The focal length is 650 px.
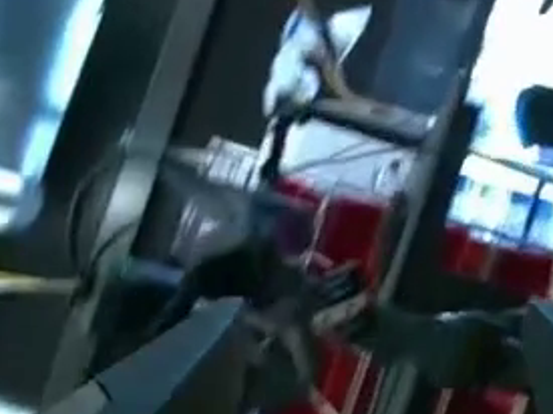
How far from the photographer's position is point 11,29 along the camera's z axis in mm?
2894

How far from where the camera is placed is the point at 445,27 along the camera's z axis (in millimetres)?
3320

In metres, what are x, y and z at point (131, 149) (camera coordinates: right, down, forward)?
(-0.737, -0.294, 3.438)

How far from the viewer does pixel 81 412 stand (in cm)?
6.9

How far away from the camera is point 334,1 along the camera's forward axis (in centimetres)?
338.9

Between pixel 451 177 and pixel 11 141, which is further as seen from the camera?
pixel 11 141

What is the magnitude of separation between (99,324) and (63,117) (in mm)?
3113

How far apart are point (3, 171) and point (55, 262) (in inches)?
25.51

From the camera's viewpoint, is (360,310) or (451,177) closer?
(360,310)

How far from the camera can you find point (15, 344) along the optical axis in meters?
3.390

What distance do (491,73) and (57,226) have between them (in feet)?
7.811

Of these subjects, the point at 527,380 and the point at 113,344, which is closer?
the point at 113,344

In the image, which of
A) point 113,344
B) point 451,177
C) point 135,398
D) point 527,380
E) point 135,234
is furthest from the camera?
point 135,234

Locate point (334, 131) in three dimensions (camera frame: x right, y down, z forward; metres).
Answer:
(0.154, -0.194, 1.682)

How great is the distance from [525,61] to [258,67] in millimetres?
1398

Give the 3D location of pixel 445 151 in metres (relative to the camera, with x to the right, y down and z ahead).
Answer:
(0.309, -0.100, 1.167)

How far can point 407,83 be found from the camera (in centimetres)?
332.0

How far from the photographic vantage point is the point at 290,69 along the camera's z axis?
2752 millimetres

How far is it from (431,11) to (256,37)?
36.24 inches

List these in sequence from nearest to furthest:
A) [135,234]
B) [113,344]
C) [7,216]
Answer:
[113,344] < [7,216] < [135,234]

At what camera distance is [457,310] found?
43.37 inches

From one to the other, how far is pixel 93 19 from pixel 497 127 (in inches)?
83.80

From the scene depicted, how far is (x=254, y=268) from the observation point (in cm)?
46.0
